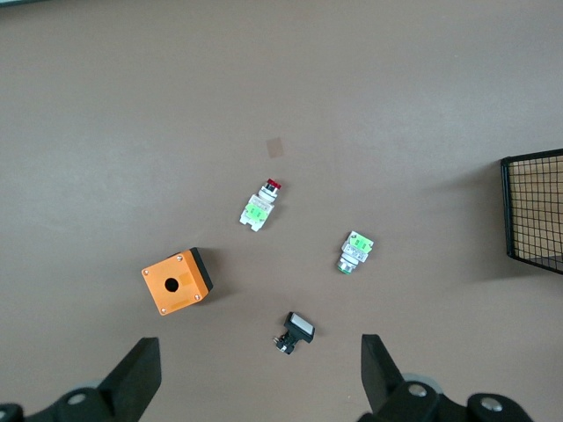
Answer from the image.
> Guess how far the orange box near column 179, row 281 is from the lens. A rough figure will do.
Its depth is about 0.51 metres.
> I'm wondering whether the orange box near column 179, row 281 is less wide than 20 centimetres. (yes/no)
Yes.
